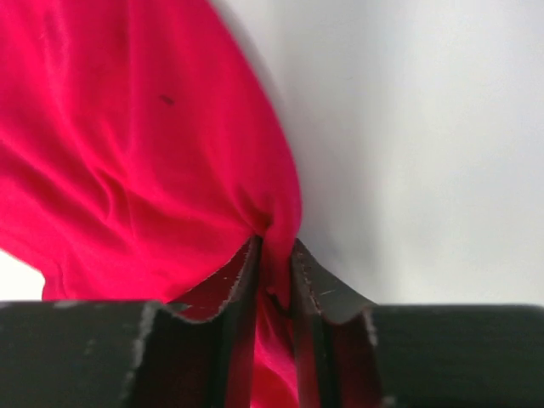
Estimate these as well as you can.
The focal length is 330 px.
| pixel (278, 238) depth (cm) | 14 |
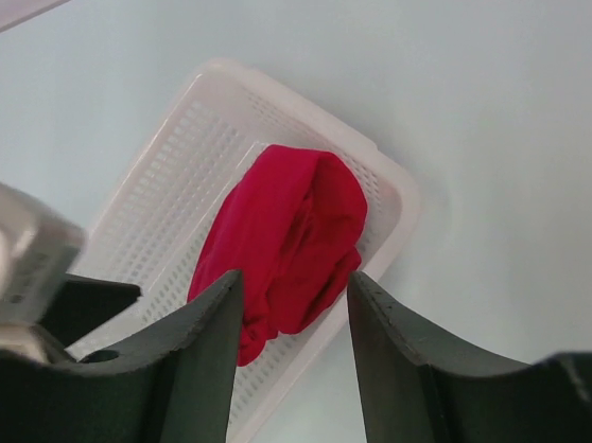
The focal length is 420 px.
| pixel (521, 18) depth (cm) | 39 |
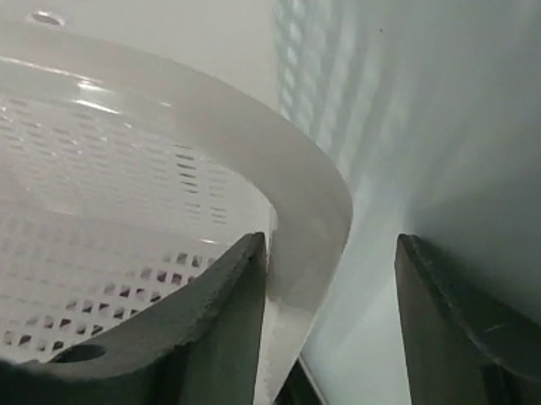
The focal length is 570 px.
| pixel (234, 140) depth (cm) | 10 |
